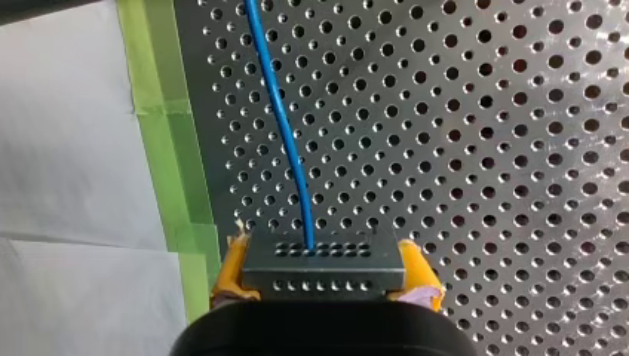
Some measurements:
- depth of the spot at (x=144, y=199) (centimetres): 38.7
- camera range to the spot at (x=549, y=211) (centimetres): 29.5
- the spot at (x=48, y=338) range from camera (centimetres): 48.9
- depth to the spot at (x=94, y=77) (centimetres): 36.9
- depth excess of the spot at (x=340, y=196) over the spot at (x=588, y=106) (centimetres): 6.4
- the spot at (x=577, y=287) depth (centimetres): 30.4
